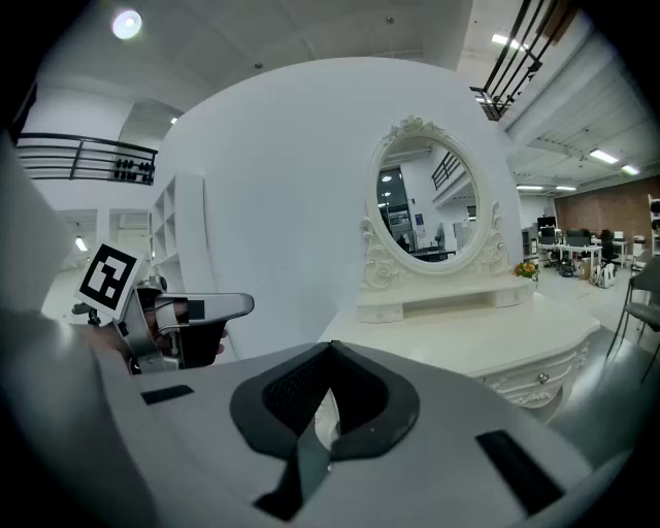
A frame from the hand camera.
Roughly how far is pixel x=262, y=163 from pixel x=354, y=121 in the actual scene?
Answer:
The distance is about 22.9 in.
Let me know the depth of pixel x=262, y=163.
Answer:
32.2 in, roughly.
How far from pixel x=398, y=317 is pixel x=318, y=160?
Answer:
Estimated: 32.0 in.
How far does the camera sit from pixel x=354, y=121?
Answer:
Estimated at 24.5 in.
What's the range from the camera to pixel x=206, y=226?
Answer:
41.7 in or so.
Depth estimate for pixel x=362, y=253, please.
Answer:
27.8 in from the camera.
Please determine how far apart pixel x=362, y=253 and pixel x=202, y=161 are.
Answer:
~63.6 in
whats closer to the camera pixel x=398, y=317 or pixel x=318, y=160
Answer:
Closer: pixel x=398, y=317
